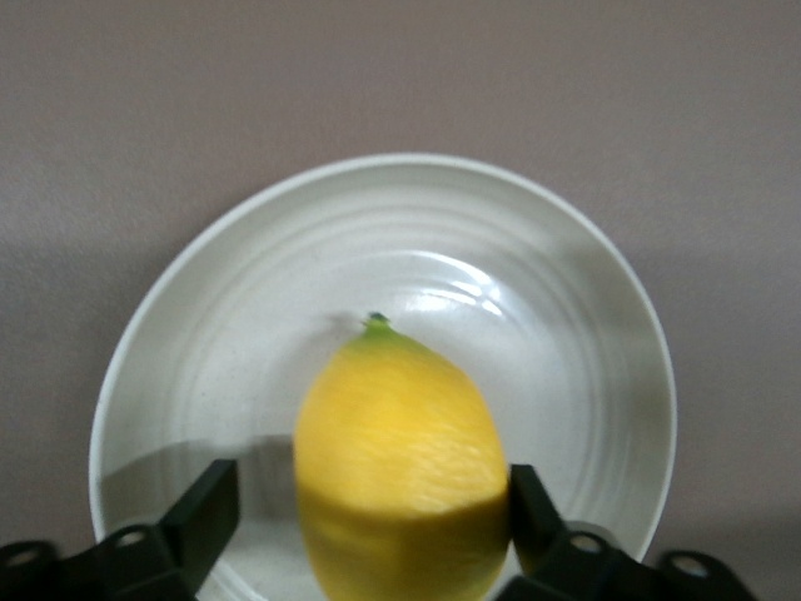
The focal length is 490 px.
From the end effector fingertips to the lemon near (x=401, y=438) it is 52mm.
